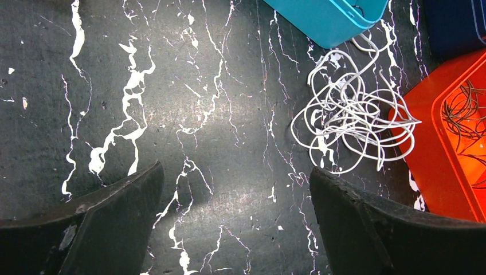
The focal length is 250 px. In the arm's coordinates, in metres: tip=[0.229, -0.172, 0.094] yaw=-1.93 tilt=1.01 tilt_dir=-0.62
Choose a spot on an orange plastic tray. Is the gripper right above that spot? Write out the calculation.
Orange plastic tray: at (446, 173)
Spot straight below the gripper: (201, 165)
Offset right in the image ≈ 0.277 m
Offset up in the image ≈ -0.010 m
Image right, in the arm's axes = (cos(yaw), sin(yaw)) = (cos(-1.93), sin(-1.93)) = (-0.352, -0.936)
Image up, in the arm's axes = (-sin(yaw), cos(yaw)) = (0.936, -0.352)
Move = offset right × image right + offset up × image up = 0.277 × (-0.352, -0.936) + (-0.010) × (0.936, -0.352) = (-0.107, -0.256) m
New position = tip + move = (0.229, -0.172) + (-0.107, -0.256) = (0.122, -0.428) m
Distance to move = √((-0.107)² + (-0.256)²) = 0.277 m
Lined up (within 0.02 m)? 0.277 ≥ 0.02, so no
